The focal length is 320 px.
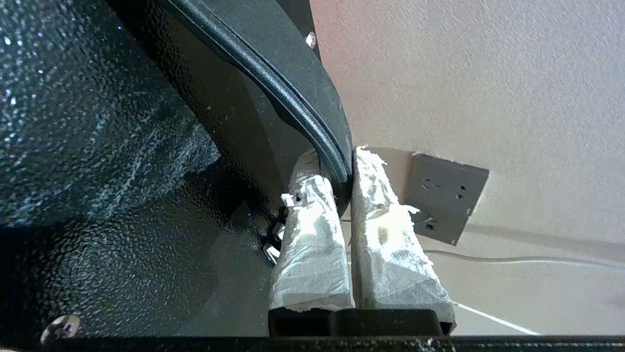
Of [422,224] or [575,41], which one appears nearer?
[575,41]

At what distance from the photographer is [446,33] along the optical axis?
29.0cm

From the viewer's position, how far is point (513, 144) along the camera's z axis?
1.110ft

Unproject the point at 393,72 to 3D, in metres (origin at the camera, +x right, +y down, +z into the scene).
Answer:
(0.086, -0.115, 0.343)

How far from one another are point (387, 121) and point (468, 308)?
491mm

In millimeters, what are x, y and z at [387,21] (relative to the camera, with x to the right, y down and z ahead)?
(71, -154, 306)

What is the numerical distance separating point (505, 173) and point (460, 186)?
0.187 feet

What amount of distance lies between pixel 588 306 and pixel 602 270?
112mm

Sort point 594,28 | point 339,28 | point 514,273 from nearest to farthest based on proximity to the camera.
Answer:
point 594,28 → point 339,28 → point 514,273

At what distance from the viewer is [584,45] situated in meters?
0.249

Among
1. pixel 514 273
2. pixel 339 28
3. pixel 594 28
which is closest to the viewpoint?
pixel 594 28

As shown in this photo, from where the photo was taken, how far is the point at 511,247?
45.9 cm

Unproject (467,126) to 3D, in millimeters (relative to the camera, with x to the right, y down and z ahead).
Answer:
(170, -57, 349)

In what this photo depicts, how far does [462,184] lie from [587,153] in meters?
0.131

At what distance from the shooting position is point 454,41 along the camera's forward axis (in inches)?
11.46

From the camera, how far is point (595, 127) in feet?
0.943

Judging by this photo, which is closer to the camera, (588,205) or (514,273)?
(588,205)

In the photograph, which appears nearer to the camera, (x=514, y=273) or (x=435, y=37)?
(x=435, y=37)

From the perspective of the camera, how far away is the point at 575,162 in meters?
0.320

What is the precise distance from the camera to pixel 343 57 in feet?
1.168

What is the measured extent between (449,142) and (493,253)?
232mm

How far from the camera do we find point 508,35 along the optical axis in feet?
0.878

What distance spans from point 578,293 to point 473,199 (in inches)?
9.55
